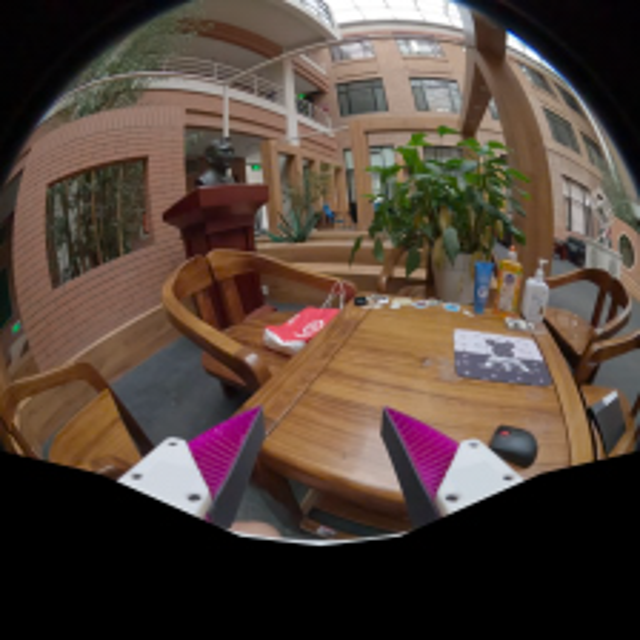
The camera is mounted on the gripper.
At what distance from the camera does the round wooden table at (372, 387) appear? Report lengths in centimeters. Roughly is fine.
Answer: About 44cm.
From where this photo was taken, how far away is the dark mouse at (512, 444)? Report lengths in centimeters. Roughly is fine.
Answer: About 24cm.
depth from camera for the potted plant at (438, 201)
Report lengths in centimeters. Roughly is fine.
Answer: About 96cm.
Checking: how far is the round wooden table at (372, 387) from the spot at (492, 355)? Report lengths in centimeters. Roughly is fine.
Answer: About 31cm.
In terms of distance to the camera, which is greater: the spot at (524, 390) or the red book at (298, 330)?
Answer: The red book at (298, 330).
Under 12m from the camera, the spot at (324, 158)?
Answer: Yes.
